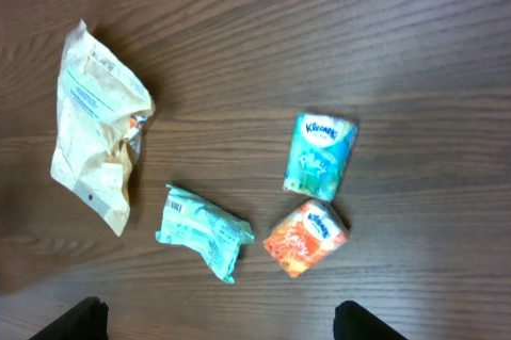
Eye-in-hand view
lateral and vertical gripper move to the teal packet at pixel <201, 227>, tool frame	Left: 3 centimeters / down: 13 centimeters
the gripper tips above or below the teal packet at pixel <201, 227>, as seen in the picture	Below
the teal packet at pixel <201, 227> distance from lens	39 centimeters
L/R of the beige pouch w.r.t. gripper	Left
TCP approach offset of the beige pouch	28 centimeters
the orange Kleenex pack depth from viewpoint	34 centimeters
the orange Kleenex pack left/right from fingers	Right: 8 centimeters
